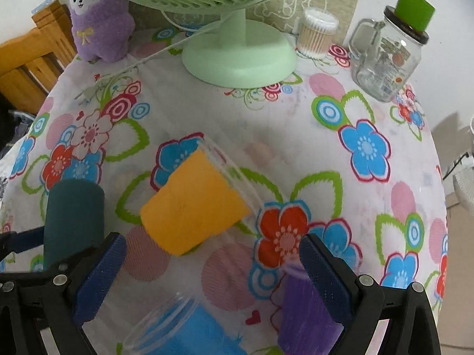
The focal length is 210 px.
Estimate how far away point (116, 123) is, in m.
0.256
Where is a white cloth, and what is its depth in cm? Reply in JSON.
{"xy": [214, 118], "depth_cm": 24.5}
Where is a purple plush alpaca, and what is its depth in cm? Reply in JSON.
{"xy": [100, 28], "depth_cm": 25.0}
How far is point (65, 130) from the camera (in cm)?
26.3
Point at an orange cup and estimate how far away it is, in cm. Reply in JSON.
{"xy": [193, 204], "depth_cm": 14.7}
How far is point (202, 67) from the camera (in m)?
0.265
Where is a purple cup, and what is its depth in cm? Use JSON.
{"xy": [307, 315], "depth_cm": 11.2}
